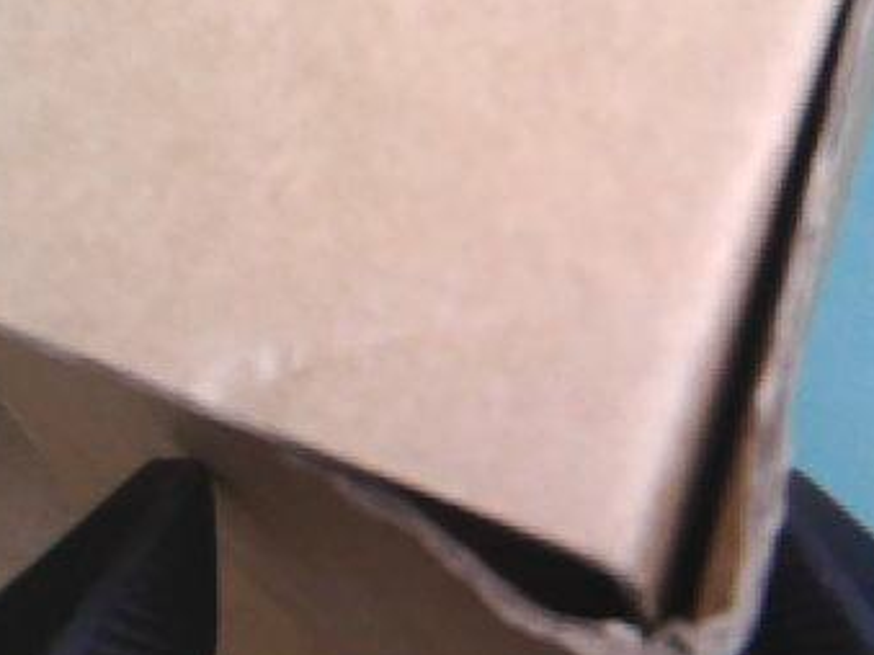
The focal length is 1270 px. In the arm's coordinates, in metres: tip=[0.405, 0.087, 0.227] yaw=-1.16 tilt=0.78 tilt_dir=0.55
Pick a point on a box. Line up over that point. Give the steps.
Box: pixel (339, 70)
Spot straight below the gripper: (472, 553)
Gap right in the image ≈ -0.006 m
Gap up in the image ≈ 0.031 m
Image right, in the arm's axes = (cos(yaw), sin(yaw)) = (cos(-1.16), sin(-1.16)) = (0.399, -0.917)
Image up, in the arm's axes = (-sin(yaw), cos(yaw)) = (0.917, 0.399)
Move = gap right * image right + gap up * image up = -0.006 * (0.399, -0.917) + 0.031 * (0.917, 0.399) = (0.026, 0.018) m
Target = tip + move = (0.405, 0.087) + (0.026, 0.018) = (0.431, 0.105) m
Distance to move = sqrt(0.026^2 + 0.018^2) = 0.032 m
Lined up before moving (within 0.02 m)? 0.032 >= 0.02, so no
